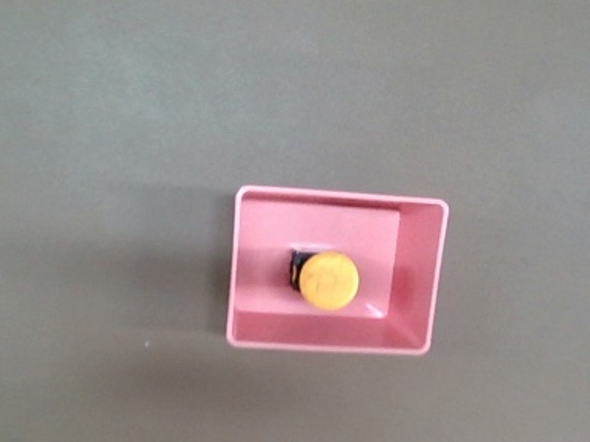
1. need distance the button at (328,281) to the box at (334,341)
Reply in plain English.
The real-world distance between the button at (328,281) and the box at (334,341) is approximately 0.059 m.
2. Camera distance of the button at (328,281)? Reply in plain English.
Looking through the camera, the button at (328,281) is about 0.390 m away.
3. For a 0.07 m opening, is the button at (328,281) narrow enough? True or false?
true
